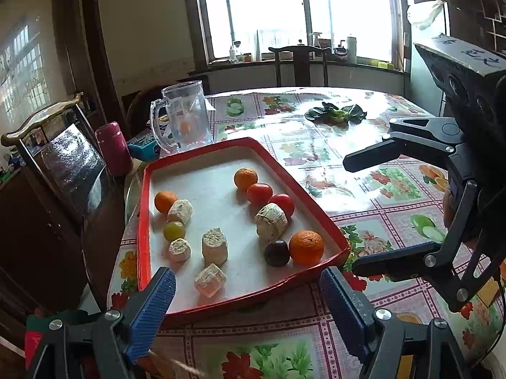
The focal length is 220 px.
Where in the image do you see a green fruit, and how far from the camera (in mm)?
column 174, row 230, 249 millimeters
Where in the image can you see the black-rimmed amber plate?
I can't spot any black-rimmed amber plate.
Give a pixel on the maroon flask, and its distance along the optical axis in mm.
column 113, row 148, 443 millimeters
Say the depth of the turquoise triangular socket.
I can't tell, because I don't see any turquoise triangular socket.
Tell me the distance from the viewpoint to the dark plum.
It's roughly 211 millimeters from the lens.
